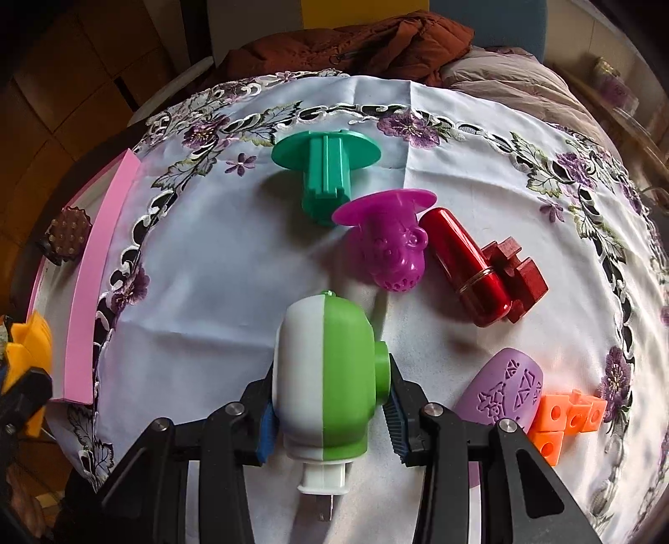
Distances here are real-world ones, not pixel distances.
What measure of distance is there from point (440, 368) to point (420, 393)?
41 mm

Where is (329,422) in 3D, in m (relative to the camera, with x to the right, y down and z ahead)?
(-0.001, 0.041, 0.074)

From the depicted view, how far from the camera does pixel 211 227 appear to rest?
0.167m

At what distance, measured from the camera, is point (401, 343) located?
12.8 centimetres

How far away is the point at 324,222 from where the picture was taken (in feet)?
0.516

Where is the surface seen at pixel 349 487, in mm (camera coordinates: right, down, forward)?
(8, 95, 99)

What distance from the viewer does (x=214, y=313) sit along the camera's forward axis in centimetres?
14.2

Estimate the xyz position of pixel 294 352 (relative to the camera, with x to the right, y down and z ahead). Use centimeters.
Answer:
(-1.3, 2.0, 8.2)

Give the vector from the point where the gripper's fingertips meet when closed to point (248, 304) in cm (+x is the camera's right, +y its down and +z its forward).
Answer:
(-5.0, -3.0, 1.4)

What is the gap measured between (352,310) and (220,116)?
0.313 metres

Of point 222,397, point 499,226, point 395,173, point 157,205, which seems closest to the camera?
point 222,397

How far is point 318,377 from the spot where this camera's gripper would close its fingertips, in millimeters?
52

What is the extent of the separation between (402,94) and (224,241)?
0.248 m

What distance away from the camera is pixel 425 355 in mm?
125

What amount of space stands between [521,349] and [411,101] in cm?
25.8

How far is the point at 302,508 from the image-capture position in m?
0.096

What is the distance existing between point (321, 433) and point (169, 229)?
18.7 centimetres

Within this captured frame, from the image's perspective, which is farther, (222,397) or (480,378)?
(222,397)

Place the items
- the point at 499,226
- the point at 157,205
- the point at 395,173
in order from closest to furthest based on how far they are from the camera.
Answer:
the point at 499,226 < the point at 395,173 < the point at 157,205

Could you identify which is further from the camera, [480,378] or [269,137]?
[269,137]

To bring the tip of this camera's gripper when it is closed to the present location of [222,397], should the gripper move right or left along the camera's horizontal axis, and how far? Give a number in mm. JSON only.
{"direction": "left", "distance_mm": 61}

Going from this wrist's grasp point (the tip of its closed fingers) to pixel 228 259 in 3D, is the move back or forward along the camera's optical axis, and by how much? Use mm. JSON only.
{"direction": "forward", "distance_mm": 27}

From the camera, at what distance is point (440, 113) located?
20.3cm

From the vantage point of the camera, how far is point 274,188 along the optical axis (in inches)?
6.90

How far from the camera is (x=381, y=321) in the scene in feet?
0.437

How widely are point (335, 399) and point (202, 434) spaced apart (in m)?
0.047

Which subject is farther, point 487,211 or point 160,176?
point 160,176
